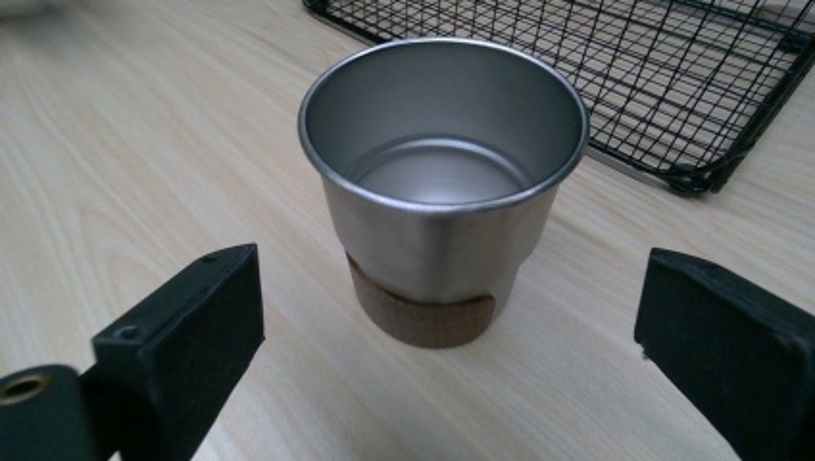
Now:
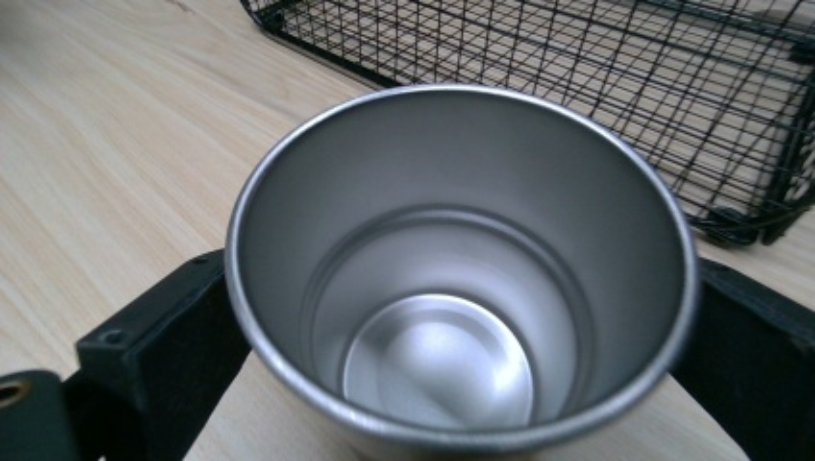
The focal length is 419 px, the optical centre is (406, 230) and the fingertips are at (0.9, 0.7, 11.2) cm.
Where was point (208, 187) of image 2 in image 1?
[264, 133]
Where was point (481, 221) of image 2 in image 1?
[467, 148]
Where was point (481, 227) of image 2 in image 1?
[470, 150]
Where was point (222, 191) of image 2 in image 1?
[274, 136]
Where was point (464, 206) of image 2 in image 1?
[456, 135]
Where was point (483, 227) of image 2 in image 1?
[471, 150]
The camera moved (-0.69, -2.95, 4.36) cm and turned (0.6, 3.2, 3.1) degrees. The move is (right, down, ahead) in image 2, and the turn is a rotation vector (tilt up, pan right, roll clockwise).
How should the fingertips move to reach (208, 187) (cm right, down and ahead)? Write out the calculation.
Same point in image 1: (264, 133)
Lens distortion: small
With the camera's turn undone = (264, 133) rotated by (-0.6, -3.2, -3.1) degrees = (233, 144)
Disparity in y = 144 - 187 = -43 px
Pixels from centre = 144 - 230 = -86 px
Depth = (focal length × move down - pixels from centre × move ahead) / disparity = (419 × (-2.95) - (-86) × 4.36) / (-43) = (-1236.05 - (-374.96)) / (-43) = -861.09 / (-43) = 20.0 cm
Right of the camera = (x - centre x) × depth / focal length = (208 - 406) × 20.0 / 419 = -9.5 cm
Down from the camera = (y - centre y) × depth / focal length = (187 - 230) × 20.0 / 419 = -2.1 cm
From the fingertips = (right, down, depth) - fingertips = (-9.5, -2.1, 20.0) - (0.9, 0.7, 11.2) = (-10.4, -2.8, 8.8) cm
Would closing now pinch that exact spot? no
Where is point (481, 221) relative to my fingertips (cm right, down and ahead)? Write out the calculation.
Same point in image 1: (467, 148)
Lens distortion: small
With the camera's turn undone = (467, 148) rotated by (-0.6, -3.2, -3.1) degrees = (439, 151)
Disparity in y = 151 - 221 = -70 px
Pixels from centre = 151 - 230 = -79 px
Depth = (focal length × move down - pixels from centre × move ahead) / disparity = (419 × (-2.95) - (-79) × 4.36) / (-70) = (-1236.05 - (-344.44)) / (-70) = -891.61 / (-70) = 12.7 cm
Right of the camera = (x - centre x) × depth / focal length = (481 - 406) × 12.7 / 419 = 2.3 cm
Down from the camera = (y - centre y) × depth / focal length = (221 - 230) × 12.7 / 419 = -0.3 cm
From the fingertips = (right, down, depth) - fingertips = (2.3, -0.3, 12.7) - (0.9, 0.7, 11.2) = (1.4, -1.0, 1.5) cm
Would closing now pinch that exact spot? no
